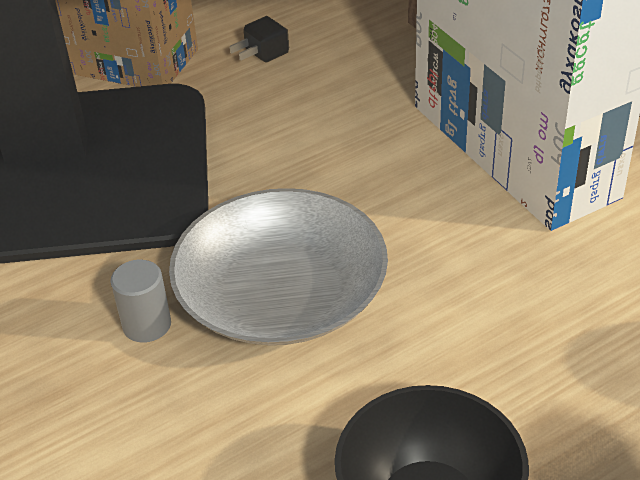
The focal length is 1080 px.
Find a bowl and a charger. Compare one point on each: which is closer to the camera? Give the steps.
Bowl: at (278, 266), depth ≈ 66.4 cm
Charger: at (263, 40), depth ≈ 81.7 cm
Comparison: 66.4 < 81.7
Answer: bowl
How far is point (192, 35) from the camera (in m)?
0.83
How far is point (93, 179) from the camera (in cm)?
72.4
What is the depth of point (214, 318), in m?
0.63
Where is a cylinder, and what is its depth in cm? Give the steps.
Pixel: (141, 300)
Opposite edges: (132, 261), (151, 340)
Span in the image = √((151 − 132)² + (340 − 261)²) = 81 px
Actual span ≈ 4.7 cm
Depth = focal length × actual span ÷ span in the image = 1080 × 4.7 ÷ 81 = 62.7 cm
